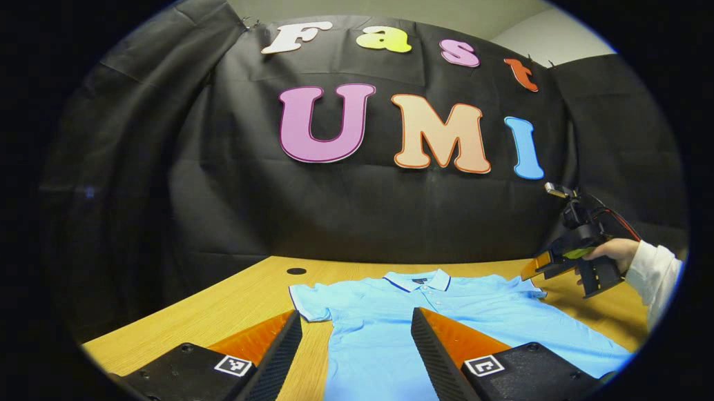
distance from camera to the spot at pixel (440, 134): 66.4 centimeters
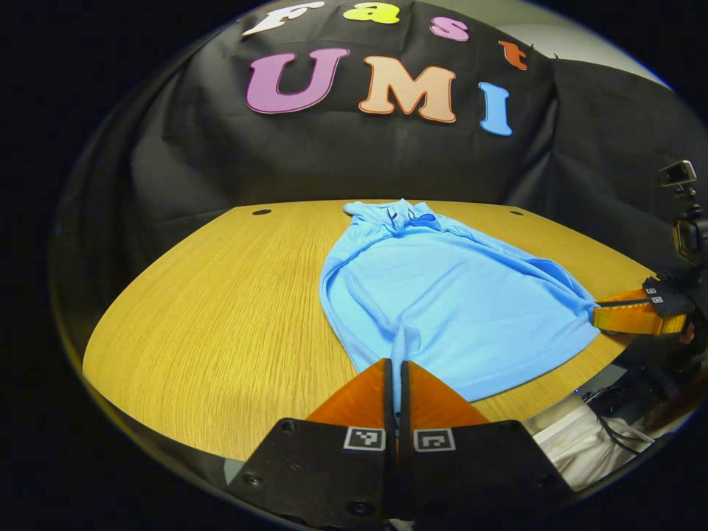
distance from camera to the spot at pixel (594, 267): 29.0 centimeters
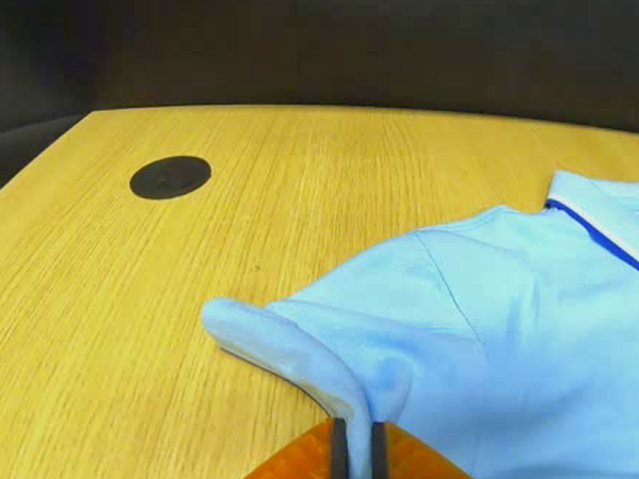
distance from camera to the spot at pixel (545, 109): 36.3 centimeters
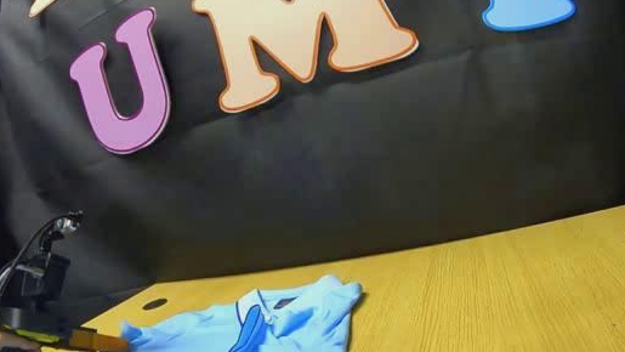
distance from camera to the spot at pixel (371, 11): 60.1 centimeters
